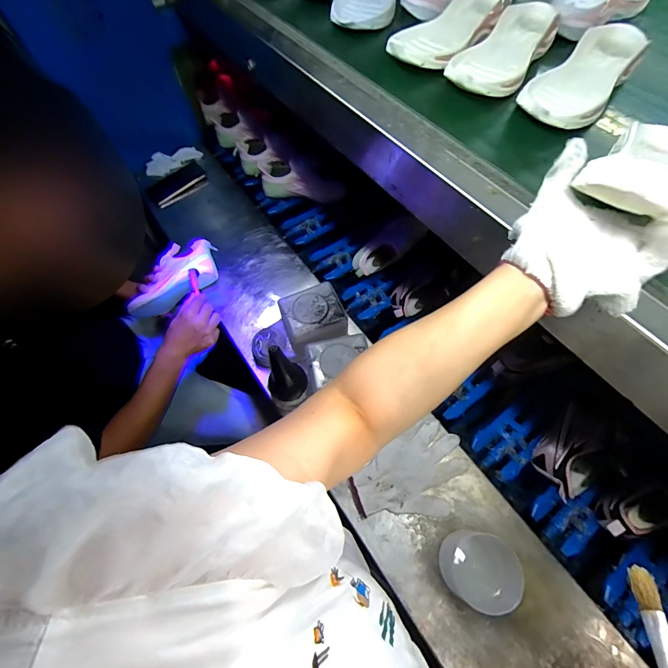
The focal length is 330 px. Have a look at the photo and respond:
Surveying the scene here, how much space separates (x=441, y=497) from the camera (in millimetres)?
574

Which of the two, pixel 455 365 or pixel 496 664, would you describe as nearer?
pixel 455 365

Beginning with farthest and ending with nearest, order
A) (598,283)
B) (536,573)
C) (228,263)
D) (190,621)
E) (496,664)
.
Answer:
(228,263) > (536,573) > (496,664) > (598,283) > (190,621)

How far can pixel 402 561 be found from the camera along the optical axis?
52.9cm

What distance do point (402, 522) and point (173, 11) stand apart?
1157 mm

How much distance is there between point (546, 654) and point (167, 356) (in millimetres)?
768

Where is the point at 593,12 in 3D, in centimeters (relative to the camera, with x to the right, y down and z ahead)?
(38.8, -48.1, 49.8)

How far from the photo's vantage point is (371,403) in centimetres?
27.8

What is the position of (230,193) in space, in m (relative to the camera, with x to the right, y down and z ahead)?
(-0.293, -0.399, 0.943)

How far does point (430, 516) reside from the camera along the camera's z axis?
56.1 centimetres

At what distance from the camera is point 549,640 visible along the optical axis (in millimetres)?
489

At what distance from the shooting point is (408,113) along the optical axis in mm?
444

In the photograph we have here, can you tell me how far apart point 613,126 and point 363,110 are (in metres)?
0.310

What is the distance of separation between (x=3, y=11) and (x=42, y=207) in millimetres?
369

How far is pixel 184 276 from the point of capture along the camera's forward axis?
2.385 feet

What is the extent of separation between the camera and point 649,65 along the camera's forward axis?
48.6 cm

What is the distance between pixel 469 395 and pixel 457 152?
0.467m

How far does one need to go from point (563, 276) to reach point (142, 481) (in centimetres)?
31.4

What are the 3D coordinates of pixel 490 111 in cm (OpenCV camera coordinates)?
(21.6, -30.6, 45.8)

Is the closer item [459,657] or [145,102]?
[459,657]

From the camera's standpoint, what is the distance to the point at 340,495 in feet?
1.888

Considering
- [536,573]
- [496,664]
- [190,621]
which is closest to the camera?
[190,621]

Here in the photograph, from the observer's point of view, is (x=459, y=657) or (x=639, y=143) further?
(x=459, y=657)
